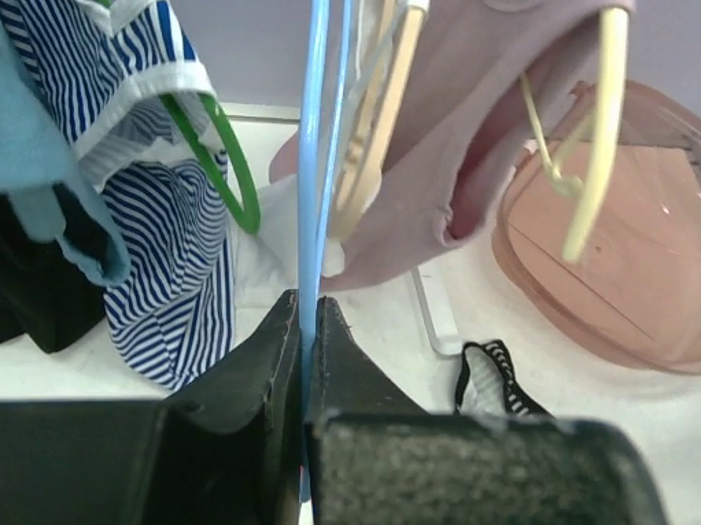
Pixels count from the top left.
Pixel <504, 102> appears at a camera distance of 34cm.
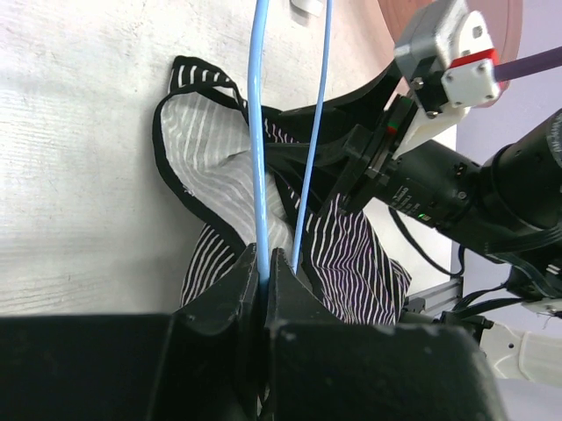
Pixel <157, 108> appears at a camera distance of 28cm.
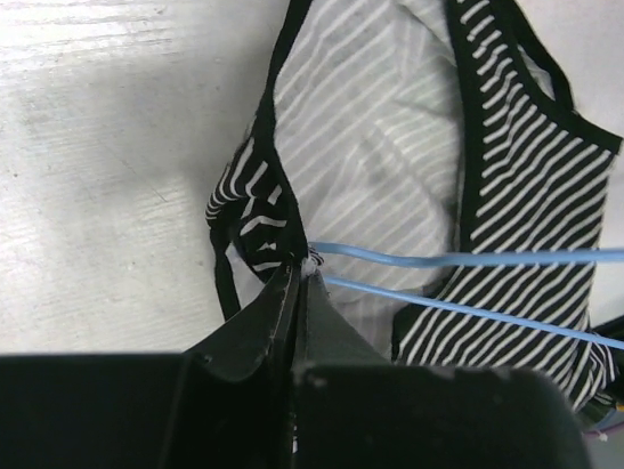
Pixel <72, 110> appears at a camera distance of 21cm.
